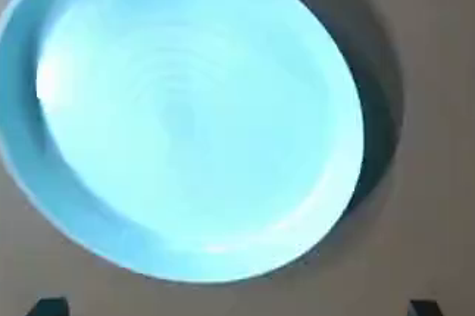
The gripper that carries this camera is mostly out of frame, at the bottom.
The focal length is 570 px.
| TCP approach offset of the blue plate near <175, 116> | 14.6cm. |
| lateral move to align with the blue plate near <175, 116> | Left: 4.3cm. |
